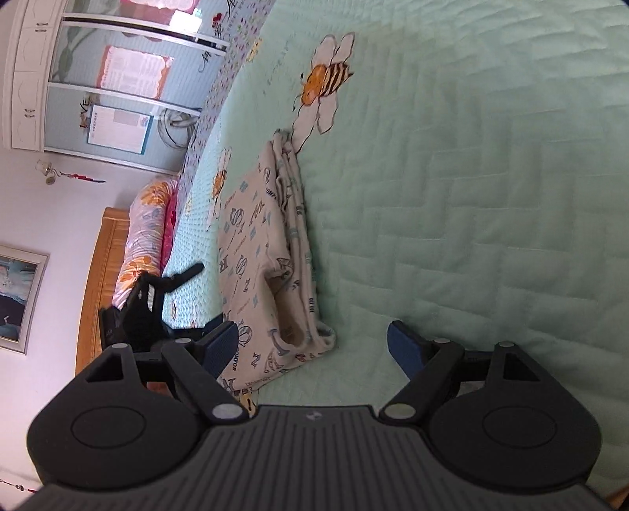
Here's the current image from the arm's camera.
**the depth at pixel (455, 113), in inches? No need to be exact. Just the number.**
5

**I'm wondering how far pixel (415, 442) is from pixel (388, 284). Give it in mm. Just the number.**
112

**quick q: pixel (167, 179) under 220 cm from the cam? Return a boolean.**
True

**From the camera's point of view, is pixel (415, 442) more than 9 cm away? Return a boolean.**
False

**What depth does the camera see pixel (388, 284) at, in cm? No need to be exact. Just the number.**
15

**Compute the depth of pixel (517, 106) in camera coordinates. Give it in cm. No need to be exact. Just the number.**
10

